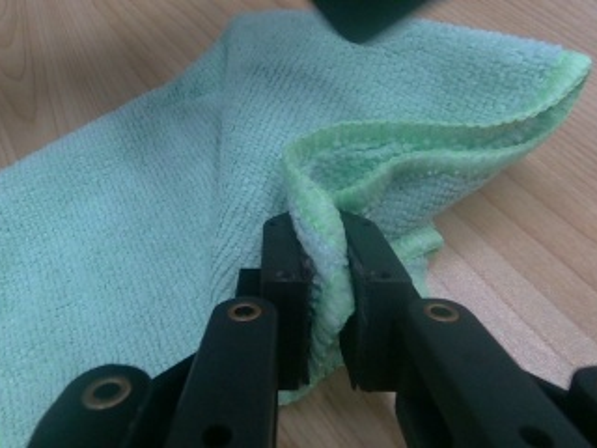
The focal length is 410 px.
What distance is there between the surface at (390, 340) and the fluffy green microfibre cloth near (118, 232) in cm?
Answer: 9.2 cm
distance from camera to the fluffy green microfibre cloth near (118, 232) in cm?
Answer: 12.4 cm
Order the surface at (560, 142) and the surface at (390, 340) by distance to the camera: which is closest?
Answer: The surface at (390, 340)
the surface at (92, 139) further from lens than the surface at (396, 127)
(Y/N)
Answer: Y
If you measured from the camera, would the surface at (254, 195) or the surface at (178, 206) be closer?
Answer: The surface at (254, 195)
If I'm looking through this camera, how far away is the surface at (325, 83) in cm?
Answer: 10.9 cm
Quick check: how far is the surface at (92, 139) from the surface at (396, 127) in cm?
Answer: 12.3 cm
